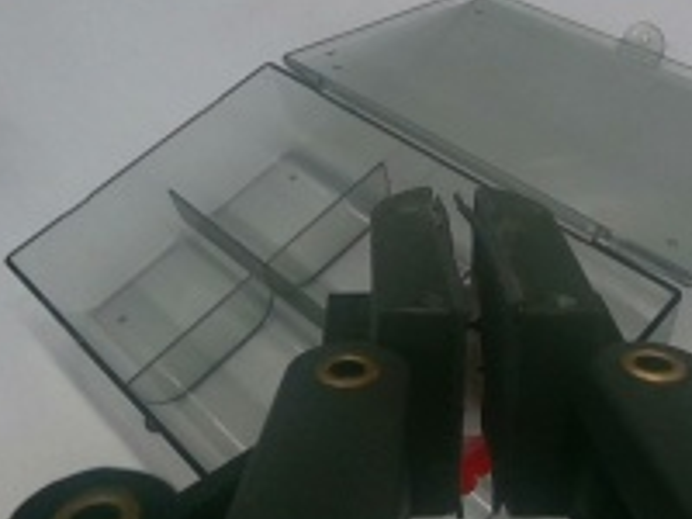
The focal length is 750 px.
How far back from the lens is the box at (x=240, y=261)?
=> Roughly 0.281 m.
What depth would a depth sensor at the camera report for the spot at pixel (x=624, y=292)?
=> Roughly 0.211 m.
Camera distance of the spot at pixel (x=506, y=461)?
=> Roughly 0.081 m.
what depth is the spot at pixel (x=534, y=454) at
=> Roughly 0.079 m.
